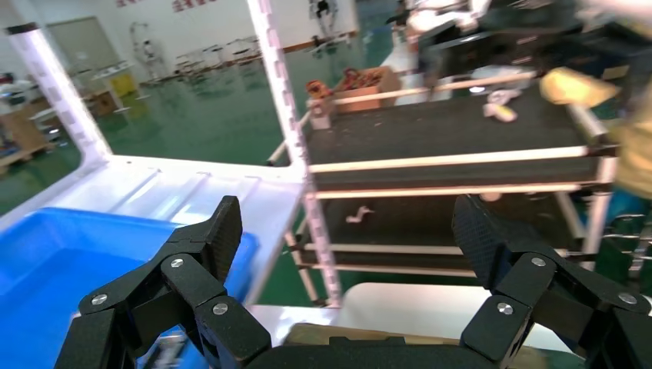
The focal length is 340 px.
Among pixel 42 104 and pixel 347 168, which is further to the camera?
pixel 42 104

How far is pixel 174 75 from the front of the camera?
6.07 metres

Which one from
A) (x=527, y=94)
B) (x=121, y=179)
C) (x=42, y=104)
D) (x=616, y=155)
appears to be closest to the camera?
(x=121, y=179)

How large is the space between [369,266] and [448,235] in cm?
35.7

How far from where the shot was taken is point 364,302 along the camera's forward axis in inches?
29.16

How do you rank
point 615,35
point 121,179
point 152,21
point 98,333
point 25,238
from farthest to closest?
point 152,21
point 121,179
point 25,238
point 615,35
point 98,333

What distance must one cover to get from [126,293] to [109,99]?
6732 mm

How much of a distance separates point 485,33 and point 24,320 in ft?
2.01

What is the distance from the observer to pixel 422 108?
1589 millimetres

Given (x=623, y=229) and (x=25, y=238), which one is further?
(x=623, y=229)

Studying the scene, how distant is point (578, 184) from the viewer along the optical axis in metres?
0.98

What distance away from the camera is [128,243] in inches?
19.65

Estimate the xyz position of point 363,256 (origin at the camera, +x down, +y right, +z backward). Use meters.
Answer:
(0.277, 0.149, -1.370)

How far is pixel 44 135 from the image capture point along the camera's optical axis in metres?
4.22

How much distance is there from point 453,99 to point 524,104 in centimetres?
33.1

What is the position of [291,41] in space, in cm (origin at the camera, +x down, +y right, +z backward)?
(-258.7, -62.8, -584.8)

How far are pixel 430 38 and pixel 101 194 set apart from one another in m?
0.70

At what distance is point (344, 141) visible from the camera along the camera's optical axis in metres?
1.42

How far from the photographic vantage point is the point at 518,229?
12.2 cm

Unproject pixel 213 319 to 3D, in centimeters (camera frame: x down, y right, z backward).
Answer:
(3.2, -2.8, -8.2)

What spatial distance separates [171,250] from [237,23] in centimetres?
639.0

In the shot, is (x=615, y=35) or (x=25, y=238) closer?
(x=615, y=35)

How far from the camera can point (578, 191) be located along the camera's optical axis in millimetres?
1012
